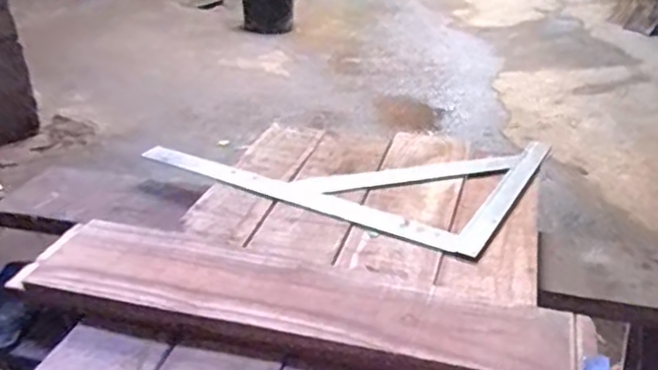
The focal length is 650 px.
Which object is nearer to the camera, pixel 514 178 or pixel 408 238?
pixel 408 238

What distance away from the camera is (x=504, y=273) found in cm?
84.1

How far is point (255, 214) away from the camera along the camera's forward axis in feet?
3.232

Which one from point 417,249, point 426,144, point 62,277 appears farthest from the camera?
point 426,144

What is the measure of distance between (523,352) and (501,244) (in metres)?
0.249

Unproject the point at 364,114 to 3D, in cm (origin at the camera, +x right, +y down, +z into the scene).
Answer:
(15.3, -28.7, 265.5)

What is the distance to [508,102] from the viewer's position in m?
2.645

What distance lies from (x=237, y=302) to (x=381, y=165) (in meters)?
0.432

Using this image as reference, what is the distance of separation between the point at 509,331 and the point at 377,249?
249 mm

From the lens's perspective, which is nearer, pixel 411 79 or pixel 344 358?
pixel 344 358

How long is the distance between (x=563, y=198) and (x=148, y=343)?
1.540 meters

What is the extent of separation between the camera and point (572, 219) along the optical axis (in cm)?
188.1

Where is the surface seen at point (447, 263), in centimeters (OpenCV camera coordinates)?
(16.1, 10.5, 86.0)

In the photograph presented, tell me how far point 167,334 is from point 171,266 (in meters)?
0.086

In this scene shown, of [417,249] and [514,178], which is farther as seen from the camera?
[514,178]

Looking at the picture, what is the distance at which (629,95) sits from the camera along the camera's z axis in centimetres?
265.2

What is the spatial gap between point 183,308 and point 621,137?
6.753ft

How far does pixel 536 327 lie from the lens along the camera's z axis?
0.700 m

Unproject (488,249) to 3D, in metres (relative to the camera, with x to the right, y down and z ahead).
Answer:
(0.223, 0.090, 0.885)

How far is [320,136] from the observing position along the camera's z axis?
3.951ft

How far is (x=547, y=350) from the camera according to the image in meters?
0.663

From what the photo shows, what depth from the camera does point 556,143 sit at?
2284 millimetres

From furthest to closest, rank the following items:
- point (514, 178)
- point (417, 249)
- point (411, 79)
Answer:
point (411, 79)
point (514, 178)
point (417, 249)
